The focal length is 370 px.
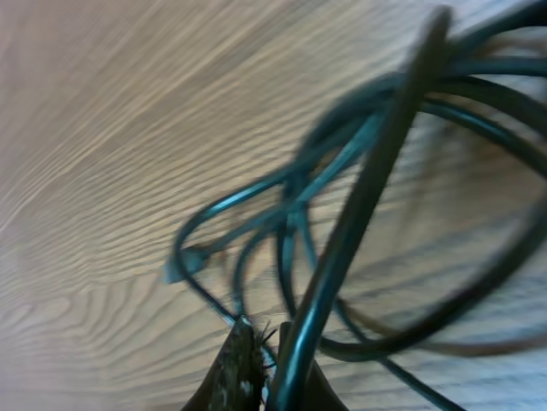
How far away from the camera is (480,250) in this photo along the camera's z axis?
12.6 cm

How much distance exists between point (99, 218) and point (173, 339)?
100mm

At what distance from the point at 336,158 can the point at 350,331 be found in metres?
0.07

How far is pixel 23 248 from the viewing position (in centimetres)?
34.7

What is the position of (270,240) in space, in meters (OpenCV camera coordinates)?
(-0.001, 0.017, 0.177)

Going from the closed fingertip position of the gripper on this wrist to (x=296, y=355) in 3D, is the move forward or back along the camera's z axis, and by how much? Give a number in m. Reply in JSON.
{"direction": "back", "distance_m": 0.023}

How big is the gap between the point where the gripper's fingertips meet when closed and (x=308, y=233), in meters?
0.07

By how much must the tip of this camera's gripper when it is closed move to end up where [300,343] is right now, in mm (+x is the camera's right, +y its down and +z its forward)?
(5, -7, -22)

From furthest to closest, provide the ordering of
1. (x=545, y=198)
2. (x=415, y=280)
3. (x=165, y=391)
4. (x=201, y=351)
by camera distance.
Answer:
(x=165, y=391) > (x=201, y=351) > (x=415, y=280) > (x=545, y=198)

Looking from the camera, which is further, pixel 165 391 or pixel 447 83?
pixel 165 391

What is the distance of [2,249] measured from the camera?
37.8 cm

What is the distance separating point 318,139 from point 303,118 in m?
0.01

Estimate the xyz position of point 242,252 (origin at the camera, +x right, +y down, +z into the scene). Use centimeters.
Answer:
(-1.6, 2.4, 18.9)

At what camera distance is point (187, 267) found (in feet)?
0.70

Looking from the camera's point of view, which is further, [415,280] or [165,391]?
[165,391]

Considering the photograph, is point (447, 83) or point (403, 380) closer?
point (447, 83)

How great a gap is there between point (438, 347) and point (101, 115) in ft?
0.76

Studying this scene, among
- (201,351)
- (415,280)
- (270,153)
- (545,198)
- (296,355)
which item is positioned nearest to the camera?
(296,355)

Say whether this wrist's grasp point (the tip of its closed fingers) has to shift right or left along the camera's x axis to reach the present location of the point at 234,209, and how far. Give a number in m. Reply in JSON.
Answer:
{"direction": "left", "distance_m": 0.020}

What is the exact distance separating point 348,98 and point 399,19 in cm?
3.2

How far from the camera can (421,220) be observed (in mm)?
136

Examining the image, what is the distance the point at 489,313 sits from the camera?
0.13 m

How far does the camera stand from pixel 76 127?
261 mm

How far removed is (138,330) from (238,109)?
171 mm

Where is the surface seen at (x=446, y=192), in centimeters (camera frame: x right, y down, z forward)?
(6.1, -0.5, 12.9)

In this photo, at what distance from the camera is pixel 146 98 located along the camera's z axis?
0.21m

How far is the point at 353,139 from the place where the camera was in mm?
143
